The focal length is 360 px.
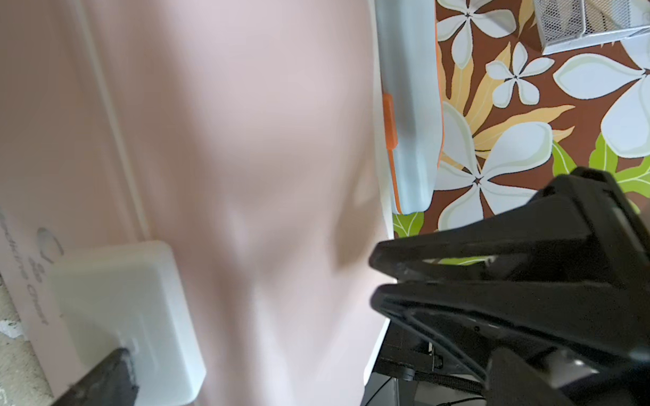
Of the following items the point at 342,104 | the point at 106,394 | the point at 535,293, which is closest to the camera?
the point at 106,394

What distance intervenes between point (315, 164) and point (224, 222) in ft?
0.15

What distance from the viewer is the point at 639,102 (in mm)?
541

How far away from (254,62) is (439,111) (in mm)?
348

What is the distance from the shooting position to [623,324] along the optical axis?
0.12 meters

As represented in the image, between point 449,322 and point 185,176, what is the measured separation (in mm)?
118

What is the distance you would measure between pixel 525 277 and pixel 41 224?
0.619 feet

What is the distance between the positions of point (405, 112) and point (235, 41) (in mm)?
237

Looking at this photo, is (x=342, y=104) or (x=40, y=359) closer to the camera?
(x=342, y=104)

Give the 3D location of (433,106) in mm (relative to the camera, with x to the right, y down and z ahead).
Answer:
(113, -95, 370)

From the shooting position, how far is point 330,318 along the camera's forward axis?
0.491 feet

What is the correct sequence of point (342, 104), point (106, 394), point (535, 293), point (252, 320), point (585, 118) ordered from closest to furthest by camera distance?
point (106, 394), point (252, 320), point (535, 293), point (342, 104), point (585, 118)

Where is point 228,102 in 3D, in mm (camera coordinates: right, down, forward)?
(-25, -24, 89)

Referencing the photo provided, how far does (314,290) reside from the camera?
0.14 metres

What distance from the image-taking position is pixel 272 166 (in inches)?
4.23

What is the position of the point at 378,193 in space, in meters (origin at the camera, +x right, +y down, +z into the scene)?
(0.029, -0.005, 0.196)

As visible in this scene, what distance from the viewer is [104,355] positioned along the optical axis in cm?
9.7

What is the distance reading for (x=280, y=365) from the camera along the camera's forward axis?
11.8cm

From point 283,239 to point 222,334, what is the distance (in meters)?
0.03

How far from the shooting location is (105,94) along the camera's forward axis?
3.22 inches

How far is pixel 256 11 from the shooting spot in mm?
93

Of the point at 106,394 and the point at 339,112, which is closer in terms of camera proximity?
the point at 106,394
